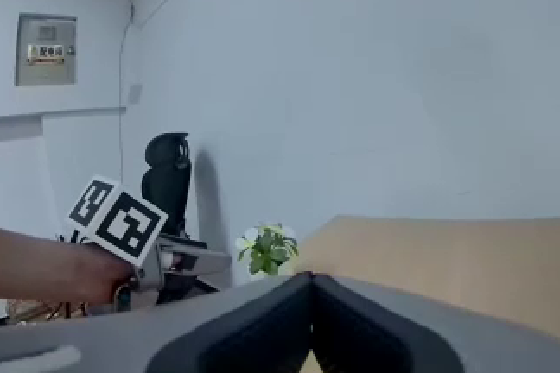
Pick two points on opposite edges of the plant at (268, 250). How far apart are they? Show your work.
Physical span ≈ 11.0 cm
Edges: (239, 250), (298, 250)
Span in pixels = 298 - 239 = 59 px
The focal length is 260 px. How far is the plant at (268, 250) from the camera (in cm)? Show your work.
Depth = focal length · physical span / span in pixels = 260 · 11.0 / 59 = 48.5 cm
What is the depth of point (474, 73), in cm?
64.3
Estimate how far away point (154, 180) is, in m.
1.029
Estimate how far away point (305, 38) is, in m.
0.926
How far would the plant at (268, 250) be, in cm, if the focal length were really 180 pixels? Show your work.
Depth = focal length · physical span / span in pixels = 180 · 11.0 / 59 = 33.6 cm
